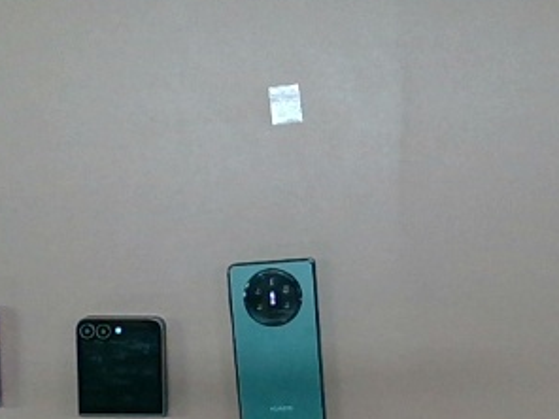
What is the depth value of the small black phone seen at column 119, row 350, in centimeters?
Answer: 60.6
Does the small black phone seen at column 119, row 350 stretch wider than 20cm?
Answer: No
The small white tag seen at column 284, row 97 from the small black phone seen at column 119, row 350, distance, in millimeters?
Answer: 246
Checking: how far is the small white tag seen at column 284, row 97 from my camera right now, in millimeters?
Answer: 586
